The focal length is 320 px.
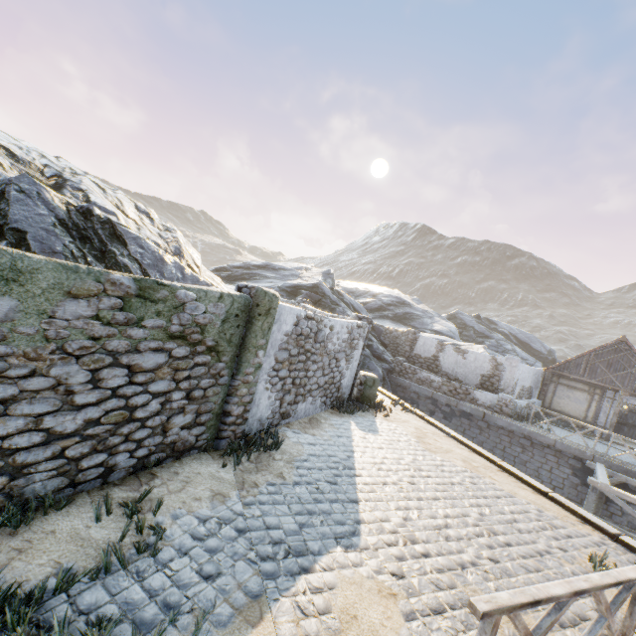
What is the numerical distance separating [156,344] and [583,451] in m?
18.3

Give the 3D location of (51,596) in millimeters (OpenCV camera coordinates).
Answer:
(-2448, 2558, 2918)

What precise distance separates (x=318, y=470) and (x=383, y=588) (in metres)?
2.55

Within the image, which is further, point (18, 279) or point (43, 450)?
point (43, 450)

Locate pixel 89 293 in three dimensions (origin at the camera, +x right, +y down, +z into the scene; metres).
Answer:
(-2.67, -0.28, 3.72)

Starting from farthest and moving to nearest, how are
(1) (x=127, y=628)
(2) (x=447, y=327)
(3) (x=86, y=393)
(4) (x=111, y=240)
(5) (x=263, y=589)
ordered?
(2) (x=447, y=327) → (4) (x=111, y=240) → (3) (x=86, y=393) → (5) (x=263, y=589) → (1) (x=127, y=628)

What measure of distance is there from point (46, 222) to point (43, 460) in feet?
14.2

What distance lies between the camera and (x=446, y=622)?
12.3ft

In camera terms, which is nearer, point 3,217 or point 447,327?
point 3,217

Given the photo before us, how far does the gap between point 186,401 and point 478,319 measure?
138 feet

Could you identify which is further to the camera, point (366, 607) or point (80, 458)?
point (80, 458)

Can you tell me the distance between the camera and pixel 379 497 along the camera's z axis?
602cm

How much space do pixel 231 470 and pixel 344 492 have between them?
2103 mm

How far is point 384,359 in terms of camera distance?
21.1 metres

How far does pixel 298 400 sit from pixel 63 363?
5.68 m

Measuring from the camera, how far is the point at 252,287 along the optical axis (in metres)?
6.08

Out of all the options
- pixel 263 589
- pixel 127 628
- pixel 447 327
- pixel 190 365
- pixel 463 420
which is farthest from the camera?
pixel 447 327

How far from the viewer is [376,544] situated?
4746 mm

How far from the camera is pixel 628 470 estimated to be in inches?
529

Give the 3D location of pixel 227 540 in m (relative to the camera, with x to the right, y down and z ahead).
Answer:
(-1.17, 2.85, 4.09)

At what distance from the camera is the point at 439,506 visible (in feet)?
20.6

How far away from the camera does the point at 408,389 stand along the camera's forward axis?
2008 cm

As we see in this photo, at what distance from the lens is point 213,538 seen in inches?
160
